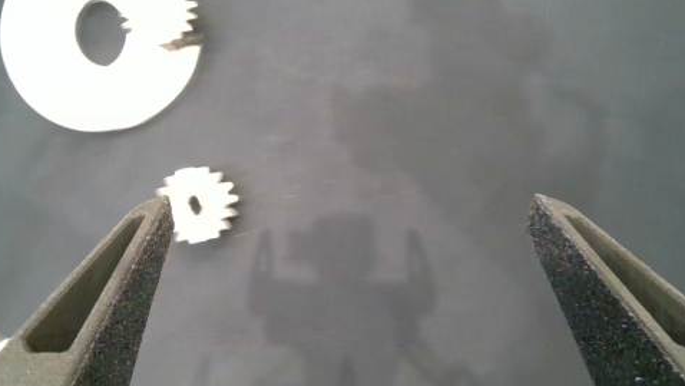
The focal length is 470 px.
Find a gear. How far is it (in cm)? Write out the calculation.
Location: (201, 195)
Edges: (186, 168), (215, 236)
Span in pixels = sqrt((215 - 186)^2 + (236 - 168)^2) = 74 px
True span: about 5.3 cm
Depth = focal length * true span / span in pixels = 470 * 5.3 / 74 = 33.7 cm
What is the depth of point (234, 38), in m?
0.333
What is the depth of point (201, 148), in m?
0.339
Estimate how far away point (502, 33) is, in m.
0.321
